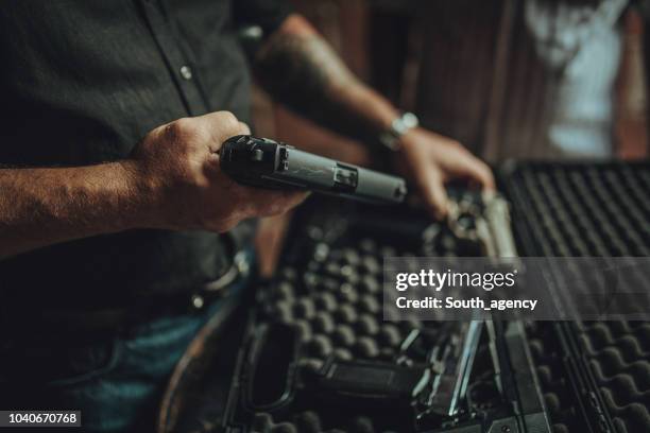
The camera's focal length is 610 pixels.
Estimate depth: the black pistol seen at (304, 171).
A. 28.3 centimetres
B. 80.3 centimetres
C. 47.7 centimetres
C.
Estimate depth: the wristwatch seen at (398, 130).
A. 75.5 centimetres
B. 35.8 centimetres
A.
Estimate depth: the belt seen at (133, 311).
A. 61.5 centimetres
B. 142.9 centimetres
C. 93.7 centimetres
A.
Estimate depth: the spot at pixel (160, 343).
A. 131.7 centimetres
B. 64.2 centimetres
B.
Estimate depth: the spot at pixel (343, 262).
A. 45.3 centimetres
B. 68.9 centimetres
B.
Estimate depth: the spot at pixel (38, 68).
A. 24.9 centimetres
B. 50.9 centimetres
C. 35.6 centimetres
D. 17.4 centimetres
B.
